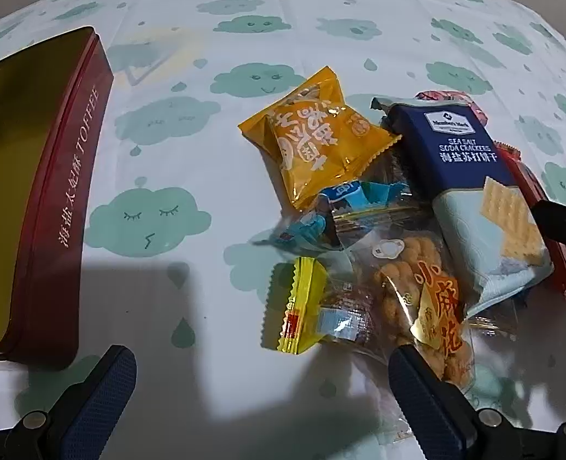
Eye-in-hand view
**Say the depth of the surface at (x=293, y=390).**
~135 mm

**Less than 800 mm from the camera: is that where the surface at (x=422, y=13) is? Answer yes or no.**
yes

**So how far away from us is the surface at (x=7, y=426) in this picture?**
~109 mm

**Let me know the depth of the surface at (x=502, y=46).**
~306 mm

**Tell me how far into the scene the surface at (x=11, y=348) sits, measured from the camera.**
~91 mm

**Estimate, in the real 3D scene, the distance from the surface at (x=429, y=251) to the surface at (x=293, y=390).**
~82 mm

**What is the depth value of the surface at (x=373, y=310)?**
~121 mm

